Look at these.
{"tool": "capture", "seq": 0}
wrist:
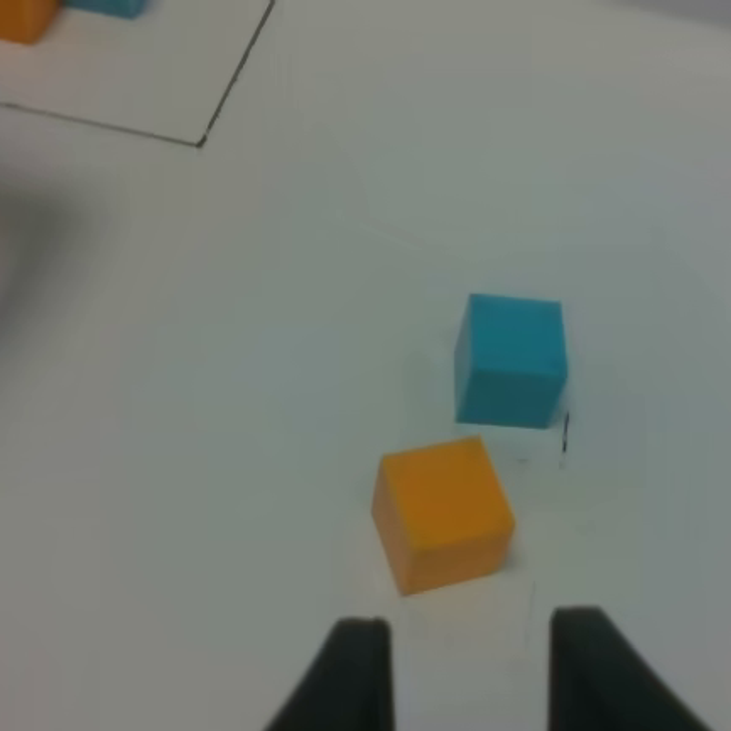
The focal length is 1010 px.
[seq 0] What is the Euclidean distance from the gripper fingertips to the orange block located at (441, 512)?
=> 24.8 cm
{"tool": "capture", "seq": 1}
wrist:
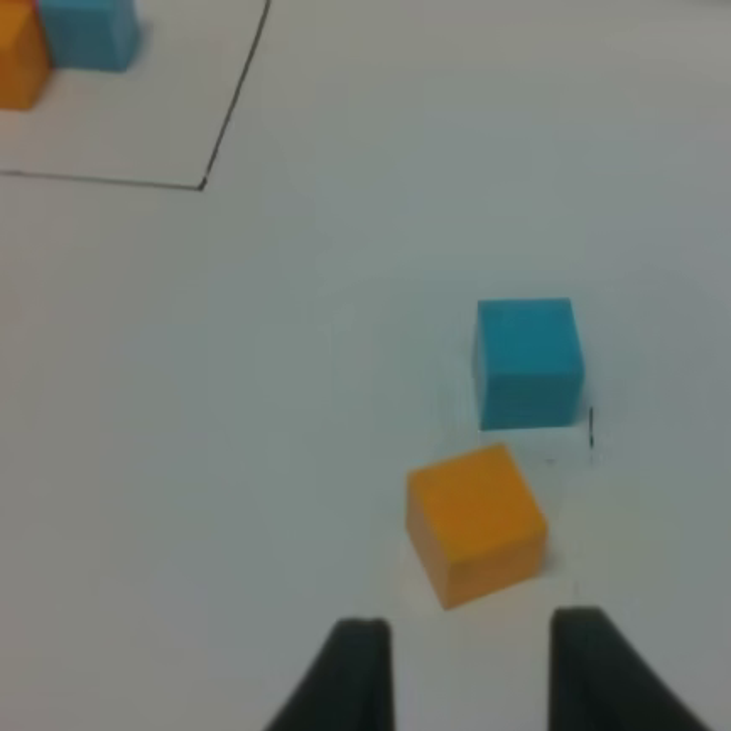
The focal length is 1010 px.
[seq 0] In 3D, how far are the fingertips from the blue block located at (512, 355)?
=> 30.3 cm
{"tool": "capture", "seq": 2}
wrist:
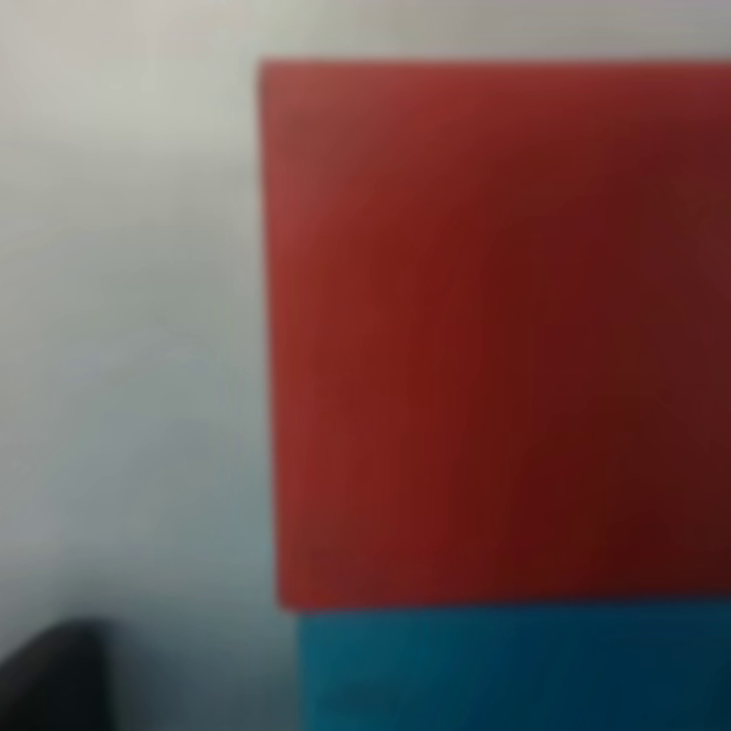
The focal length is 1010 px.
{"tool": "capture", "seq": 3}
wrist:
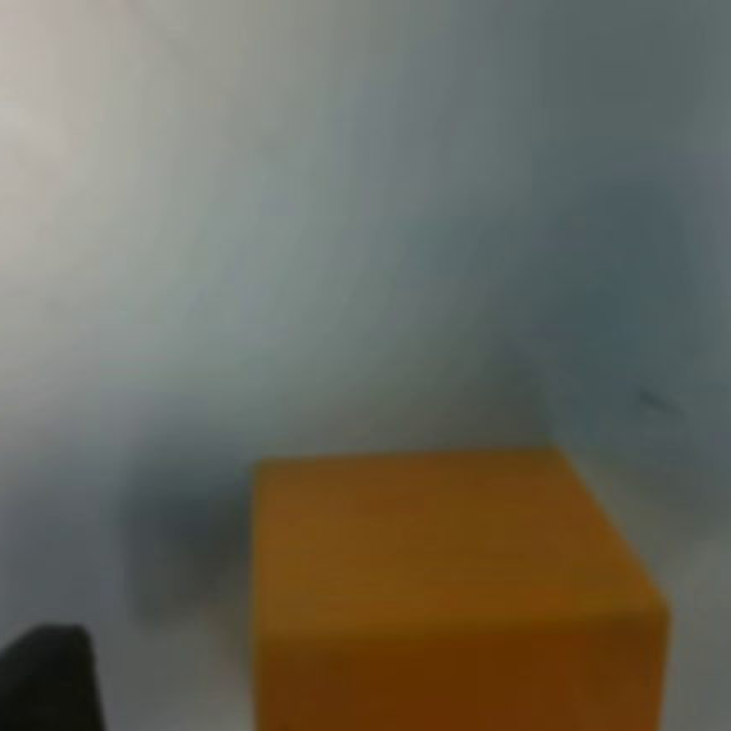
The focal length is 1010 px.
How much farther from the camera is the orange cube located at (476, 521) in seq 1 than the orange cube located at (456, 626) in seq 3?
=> 27.6 cm
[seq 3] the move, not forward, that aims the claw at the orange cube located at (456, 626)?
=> left: 0.1 cm; up: 2.0 cm
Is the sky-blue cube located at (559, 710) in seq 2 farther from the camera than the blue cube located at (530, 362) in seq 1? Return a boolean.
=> false
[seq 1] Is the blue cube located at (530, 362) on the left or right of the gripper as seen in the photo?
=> right
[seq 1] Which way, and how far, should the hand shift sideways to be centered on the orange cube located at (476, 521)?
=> right: 1.7 cm
